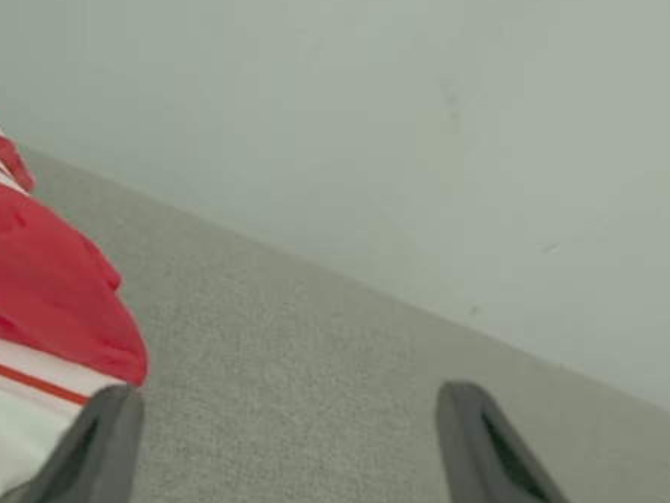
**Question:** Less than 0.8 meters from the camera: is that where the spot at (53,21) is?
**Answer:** yes

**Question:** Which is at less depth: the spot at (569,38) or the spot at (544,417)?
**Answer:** the spot at (544,417)

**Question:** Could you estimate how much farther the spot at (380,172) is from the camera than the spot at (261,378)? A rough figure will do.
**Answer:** 0.39 meters

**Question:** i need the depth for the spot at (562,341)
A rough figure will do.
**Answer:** 0.79 meters

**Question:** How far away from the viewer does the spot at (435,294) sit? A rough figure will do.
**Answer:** 0.75 meters

